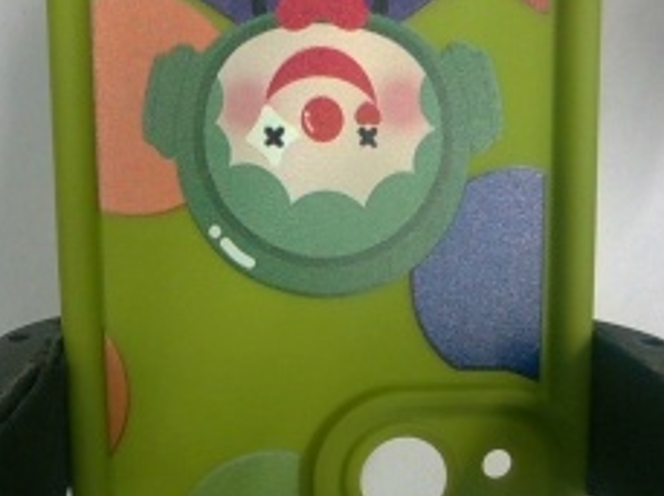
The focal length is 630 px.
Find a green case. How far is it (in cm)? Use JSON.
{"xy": [323, 123], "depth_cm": 8.0}
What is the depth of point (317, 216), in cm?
8.1
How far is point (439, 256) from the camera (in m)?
0.082
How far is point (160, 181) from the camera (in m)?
0.080
